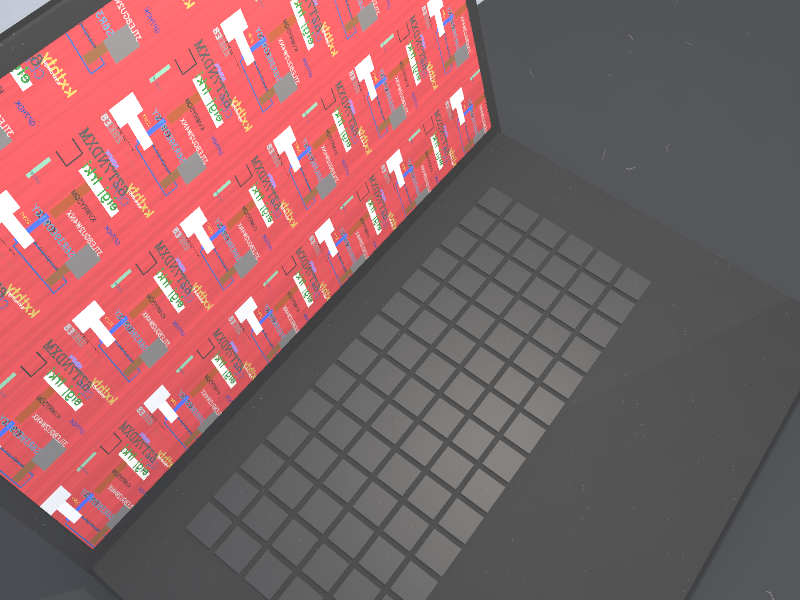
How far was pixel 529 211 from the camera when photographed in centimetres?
48.1

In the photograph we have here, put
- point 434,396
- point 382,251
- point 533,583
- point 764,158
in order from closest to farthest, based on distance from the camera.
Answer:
point 533,583 → point 434,396 → point 382,251 → point 764,158

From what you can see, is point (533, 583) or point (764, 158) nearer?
point (533, 583)

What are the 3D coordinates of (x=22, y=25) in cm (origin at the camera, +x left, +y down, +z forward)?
(12.7, -9.3, 26.9)

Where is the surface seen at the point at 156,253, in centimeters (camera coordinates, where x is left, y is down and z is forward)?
(10.4, -2.0, 33.9)

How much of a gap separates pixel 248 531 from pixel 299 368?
0.291 feet

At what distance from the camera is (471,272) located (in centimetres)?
45.8

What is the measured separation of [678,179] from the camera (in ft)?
1.681

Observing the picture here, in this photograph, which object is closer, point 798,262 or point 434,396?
point 434,396

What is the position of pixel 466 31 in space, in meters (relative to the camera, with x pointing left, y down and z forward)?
(-0.038, -0.152, 0.451)

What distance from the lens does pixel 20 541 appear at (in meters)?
0.390

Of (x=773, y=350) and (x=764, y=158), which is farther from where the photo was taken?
(x=764, y=158)

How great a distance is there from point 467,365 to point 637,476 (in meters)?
0.103

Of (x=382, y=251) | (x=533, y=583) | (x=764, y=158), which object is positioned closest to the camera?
(x=533, y=583)

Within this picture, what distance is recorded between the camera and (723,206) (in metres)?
0.502

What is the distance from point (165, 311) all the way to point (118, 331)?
23 mm

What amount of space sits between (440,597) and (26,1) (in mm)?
1482

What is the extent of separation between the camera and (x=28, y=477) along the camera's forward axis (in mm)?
329

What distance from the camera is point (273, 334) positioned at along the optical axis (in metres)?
0.414

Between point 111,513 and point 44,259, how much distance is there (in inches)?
5.27

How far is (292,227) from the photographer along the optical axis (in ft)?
1.303

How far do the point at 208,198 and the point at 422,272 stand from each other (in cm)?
14.7

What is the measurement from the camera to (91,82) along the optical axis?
0.955ft
